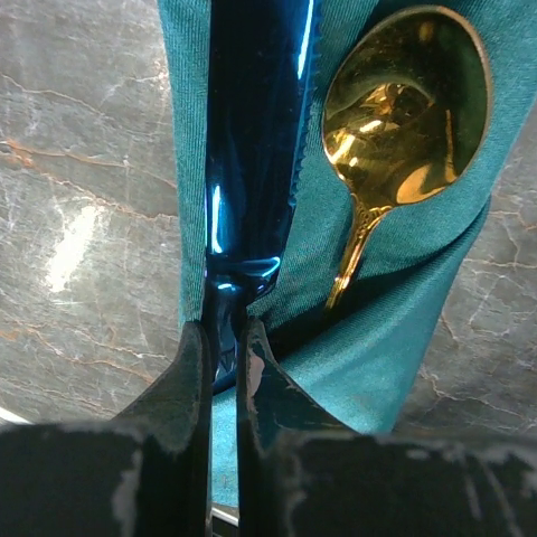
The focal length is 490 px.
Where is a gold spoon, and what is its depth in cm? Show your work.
Position in the image: (405, 122)
Edges: (326, 98), (429, 196)
Size in the image = sqrt((429 - 326)^2 + (196 - 98)^2) = 142 px
Actual size: about 3.3 cm
Distance = focal length * actual size / size in the image = 490 * 3.3 / 142 = 11.4 cm
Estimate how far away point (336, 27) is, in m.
0.103
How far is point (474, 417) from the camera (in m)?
0.194
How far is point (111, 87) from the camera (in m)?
0.129
